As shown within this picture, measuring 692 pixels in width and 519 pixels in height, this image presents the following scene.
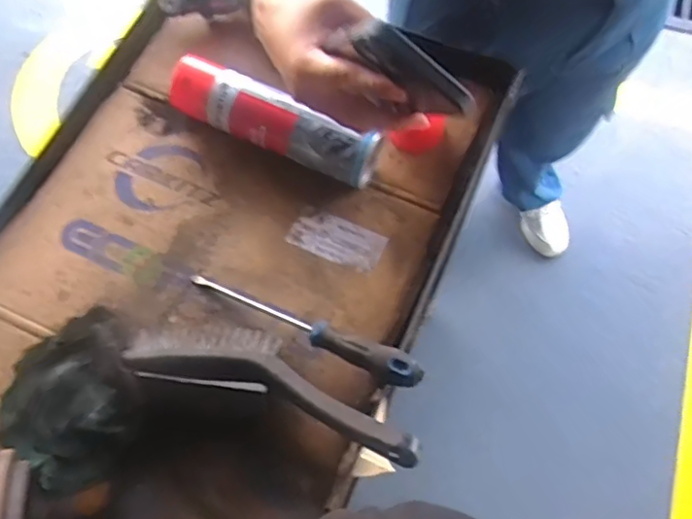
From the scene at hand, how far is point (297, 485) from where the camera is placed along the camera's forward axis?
0.554 metres

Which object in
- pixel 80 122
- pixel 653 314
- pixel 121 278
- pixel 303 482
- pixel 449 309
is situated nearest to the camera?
pixel 303 482

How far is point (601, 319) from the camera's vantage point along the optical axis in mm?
1470

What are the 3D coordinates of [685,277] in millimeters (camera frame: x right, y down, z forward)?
(811, 43, 1439)

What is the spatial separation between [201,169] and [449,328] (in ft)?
3.448

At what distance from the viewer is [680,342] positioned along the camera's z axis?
141.0 cm

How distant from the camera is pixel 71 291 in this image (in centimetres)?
62.7

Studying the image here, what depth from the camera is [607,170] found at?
4.989 ft

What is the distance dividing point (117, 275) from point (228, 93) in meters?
0.227

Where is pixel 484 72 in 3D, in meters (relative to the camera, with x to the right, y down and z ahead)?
(0.156, -0.211, 0.679)

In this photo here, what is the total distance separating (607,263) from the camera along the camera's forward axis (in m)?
1.456

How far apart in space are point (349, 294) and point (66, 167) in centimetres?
35.9

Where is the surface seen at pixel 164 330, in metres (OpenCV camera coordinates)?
(-0.179, 0.070, 0.594)

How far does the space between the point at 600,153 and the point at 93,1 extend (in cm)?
151.7

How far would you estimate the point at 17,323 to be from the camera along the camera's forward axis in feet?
2.000

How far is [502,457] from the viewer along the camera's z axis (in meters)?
1.569

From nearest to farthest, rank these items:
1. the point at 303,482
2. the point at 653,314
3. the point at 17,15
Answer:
1. the point at 303,482
2. the point at 653,314
3. the point at 17,15

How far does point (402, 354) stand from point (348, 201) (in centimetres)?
19.9

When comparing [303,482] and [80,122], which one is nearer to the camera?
[303,482]

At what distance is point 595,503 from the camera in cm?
147.2

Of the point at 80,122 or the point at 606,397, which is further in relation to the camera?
the point at 606,397

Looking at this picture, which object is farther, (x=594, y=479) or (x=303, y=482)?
(x=594, y=479)

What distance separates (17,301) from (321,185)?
0.339 m
